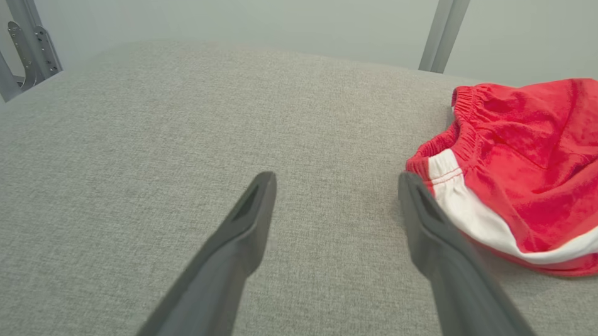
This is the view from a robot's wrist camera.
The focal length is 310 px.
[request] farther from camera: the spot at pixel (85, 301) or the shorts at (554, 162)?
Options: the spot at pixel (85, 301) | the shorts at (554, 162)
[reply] the shorts at (554, 162)
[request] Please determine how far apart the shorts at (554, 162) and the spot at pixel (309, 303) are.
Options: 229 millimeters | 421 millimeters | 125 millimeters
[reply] 229 millimeters
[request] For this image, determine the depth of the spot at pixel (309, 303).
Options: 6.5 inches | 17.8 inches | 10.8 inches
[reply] 6.5 inches
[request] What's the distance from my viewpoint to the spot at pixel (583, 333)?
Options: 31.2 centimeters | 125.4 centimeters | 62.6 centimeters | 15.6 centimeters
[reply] 15.6 centimeters
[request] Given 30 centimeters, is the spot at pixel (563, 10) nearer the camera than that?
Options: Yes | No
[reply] No
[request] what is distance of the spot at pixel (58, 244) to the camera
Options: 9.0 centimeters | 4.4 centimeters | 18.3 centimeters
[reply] 18.3 centimeters
